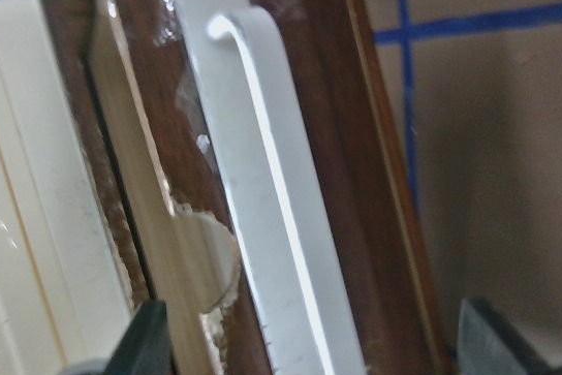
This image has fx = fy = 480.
What's the approach distance from the fingertips to the white bar handle seen at 246,25, in mm?
16 mm ahead.
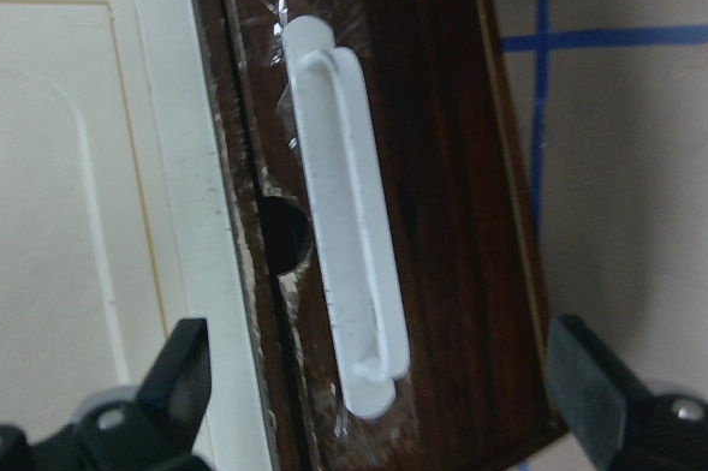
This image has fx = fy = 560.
What's the approach distance from the fingertips to the handle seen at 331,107, in mm?
130 mm ahead.
